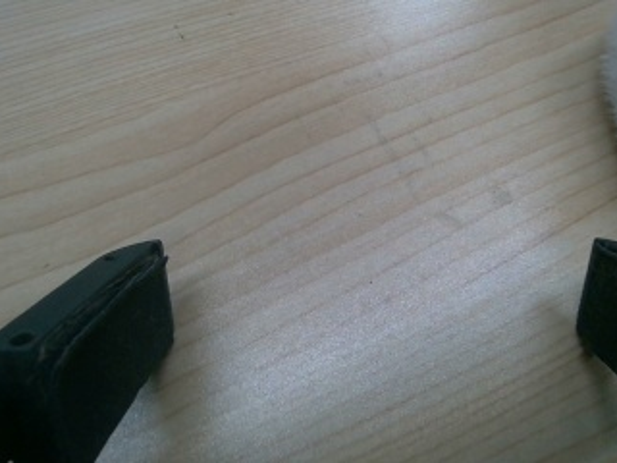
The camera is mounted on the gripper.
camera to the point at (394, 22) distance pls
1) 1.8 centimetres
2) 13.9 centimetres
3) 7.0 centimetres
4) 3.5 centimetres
2
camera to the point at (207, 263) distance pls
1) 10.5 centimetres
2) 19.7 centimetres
1
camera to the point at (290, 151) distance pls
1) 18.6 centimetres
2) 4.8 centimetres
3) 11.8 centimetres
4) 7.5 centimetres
3
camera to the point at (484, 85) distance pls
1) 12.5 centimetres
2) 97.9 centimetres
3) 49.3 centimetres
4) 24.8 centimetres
1
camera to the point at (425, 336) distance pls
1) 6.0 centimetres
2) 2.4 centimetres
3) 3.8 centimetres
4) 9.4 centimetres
4
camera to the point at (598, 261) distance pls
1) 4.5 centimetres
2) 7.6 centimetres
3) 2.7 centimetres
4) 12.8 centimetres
2
